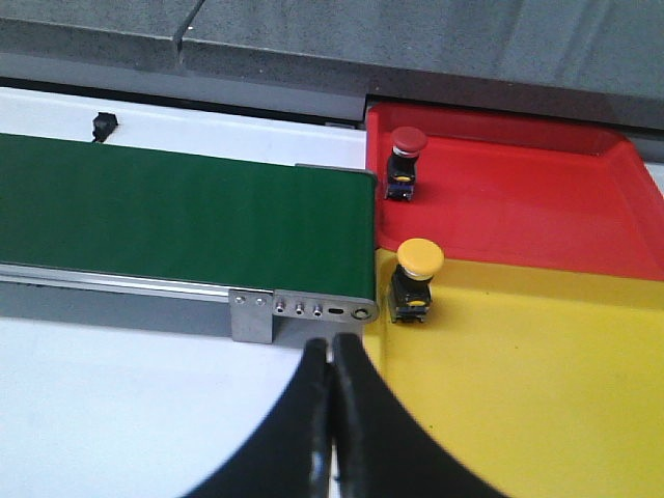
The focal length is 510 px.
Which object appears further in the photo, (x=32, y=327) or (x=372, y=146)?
(x=372, y=146)

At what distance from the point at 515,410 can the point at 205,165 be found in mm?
335

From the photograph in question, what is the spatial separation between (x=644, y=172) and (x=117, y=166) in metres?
0.561

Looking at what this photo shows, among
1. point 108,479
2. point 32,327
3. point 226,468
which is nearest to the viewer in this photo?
point 226,468

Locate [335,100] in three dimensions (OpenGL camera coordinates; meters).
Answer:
(0.009, 0.170, -0.635)

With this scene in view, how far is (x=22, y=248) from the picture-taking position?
389 millimetres

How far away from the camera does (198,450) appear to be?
0.365 metres

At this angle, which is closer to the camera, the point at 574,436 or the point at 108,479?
the point at 108,479

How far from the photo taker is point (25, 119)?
61.0cm

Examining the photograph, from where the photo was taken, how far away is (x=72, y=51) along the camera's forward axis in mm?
593

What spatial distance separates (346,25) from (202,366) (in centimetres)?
45.2

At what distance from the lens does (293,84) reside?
24.00 inches

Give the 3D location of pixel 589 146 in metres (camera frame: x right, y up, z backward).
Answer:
(0.325, 0.112, -0.642)

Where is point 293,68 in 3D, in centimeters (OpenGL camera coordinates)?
(-4.1, 19.4, -59.3)

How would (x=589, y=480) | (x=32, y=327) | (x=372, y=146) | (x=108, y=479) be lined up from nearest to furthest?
(x=108, y=479) → (x=589, y=480) → (x=32, y=327) → (x=372, y=146)

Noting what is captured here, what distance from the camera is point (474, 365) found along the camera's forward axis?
429 millimetres

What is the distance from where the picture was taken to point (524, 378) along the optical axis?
0.424 metres

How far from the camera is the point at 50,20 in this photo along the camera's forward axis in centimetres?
57.7

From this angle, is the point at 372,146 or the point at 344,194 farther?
the point at 372,146

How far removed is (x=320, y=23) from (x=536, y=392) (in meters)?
0.485

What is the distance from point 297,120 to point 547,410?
1.447 feet

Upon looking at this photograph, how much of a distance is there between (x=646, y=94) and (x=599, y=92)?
5.7 centimetres

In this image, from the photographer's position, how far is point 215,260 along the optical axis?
1.301 feet
